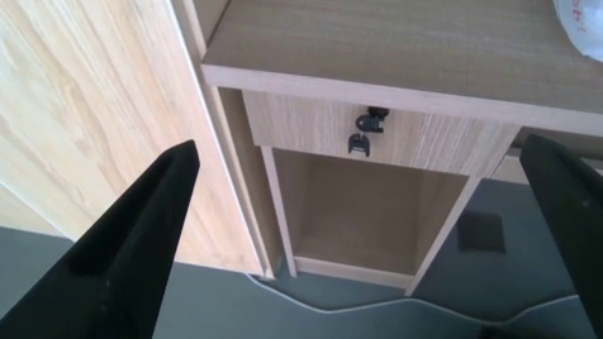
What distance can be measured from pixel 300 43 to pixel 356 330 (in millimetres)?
671

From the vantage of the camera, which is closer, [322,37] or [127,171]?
[322,37]

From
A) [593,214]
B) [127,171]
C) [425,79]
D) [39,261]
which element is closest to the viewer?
[593,214]

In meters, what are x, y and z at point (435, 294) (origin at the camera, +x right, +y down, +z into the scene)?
(0.293, 0.273, 0.897)

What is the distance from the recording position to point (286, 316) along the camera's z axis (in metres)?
0.888

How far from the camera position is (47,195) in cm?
75.3

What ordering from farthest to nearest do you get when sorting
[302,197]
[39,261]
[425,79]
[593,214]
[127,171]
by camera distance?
[39,261] → [302,197] → [127,171] → [425,79] → [593,214]

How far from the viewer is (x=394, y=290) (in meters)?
0.906

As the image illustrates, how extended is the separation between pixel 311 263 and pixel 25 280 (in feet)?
2.198

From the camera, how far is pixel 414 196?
2.925ft

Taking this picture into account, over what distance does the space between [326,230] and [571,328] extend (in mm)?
558

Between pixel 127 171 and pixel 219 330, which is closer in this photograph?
pixel 127 171

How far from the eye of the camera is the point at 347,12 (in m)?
0.409

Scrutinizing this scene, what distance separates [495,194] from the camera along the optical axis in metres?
1.017

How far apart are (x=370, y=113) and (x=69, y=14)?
0.914ft

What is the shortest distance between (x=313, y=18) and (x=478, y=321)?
2.460ft

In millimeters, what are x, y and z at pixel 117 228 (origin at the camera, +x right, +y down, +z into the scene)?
(-41, 13, 95)

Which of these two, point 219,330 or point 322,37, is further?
point 219,330

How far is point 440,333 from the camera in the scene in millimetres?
853

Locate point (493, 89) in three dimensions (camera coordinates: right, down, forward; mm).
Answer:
(165, -69, 349)

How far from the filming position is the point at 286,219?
692 mm

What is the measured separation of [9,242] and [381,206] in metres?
0.898

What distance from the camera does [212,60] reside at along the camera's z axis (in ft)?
1.235
